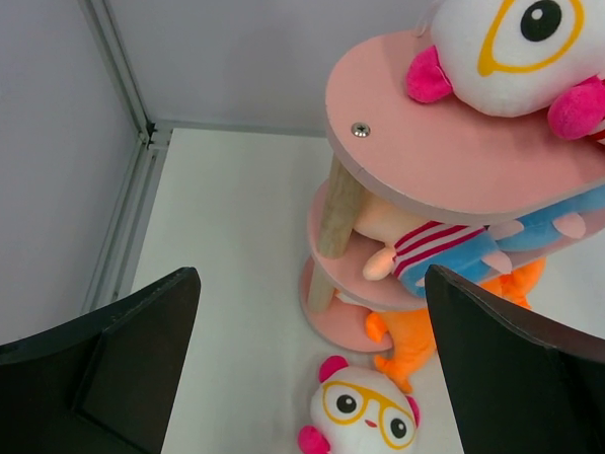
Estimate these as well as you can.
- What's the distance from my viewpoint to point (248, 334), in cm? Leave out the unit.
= 54
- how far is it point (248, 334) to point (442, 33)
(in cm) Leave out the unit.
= 43
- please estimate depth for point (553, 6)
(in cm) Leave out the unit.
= 22
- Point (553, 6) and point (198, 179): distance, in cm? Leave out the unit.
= 56
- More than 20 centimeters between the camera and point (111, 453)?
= no
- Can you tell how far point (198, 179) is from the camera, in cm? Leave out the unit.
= 68
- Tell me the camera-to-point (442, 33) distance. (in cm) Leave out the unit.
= 25
